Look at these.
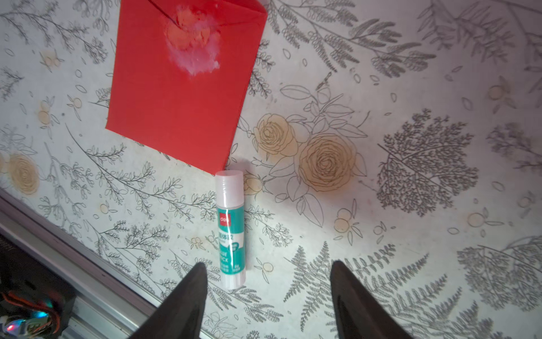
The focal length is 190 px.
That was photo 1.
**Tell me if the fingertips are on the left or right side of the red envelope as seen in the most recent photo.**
Right

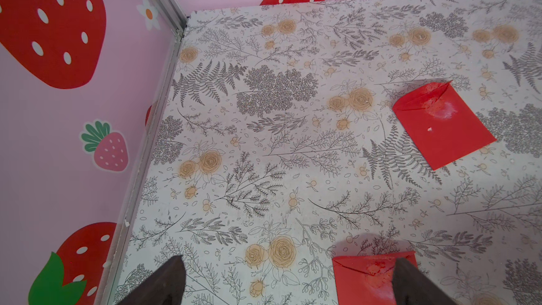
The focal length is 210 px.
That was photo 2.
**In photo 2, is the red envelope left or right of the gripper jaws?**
Right

